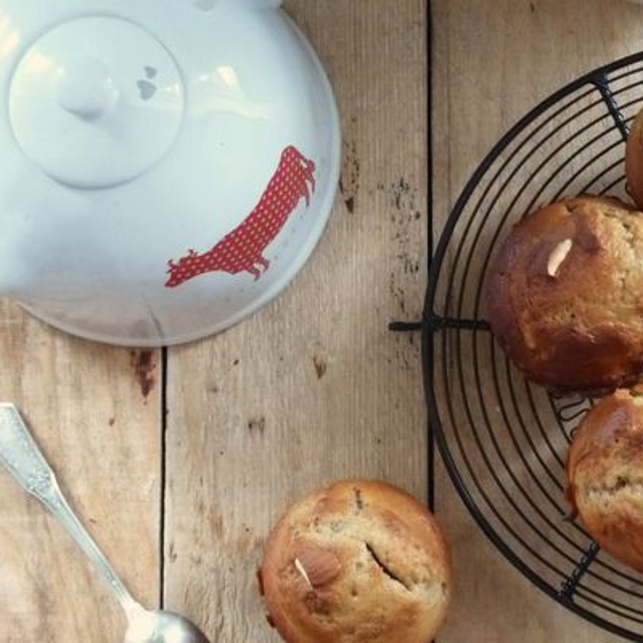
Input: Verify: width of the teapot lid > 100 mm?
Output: no
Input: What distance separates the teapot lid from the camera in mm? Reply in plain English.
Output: Estimated at 534 mm.
